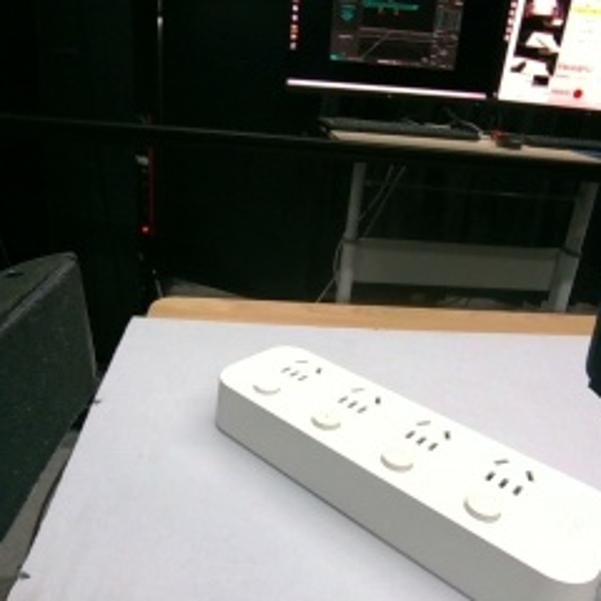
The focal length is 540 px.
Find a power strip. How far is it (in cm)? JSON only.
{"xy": [414, 482], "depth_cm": 23.4}
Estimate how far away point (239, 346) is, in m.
0.405
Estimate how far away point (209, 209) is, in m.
2.191
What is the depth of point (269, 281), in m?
2.228
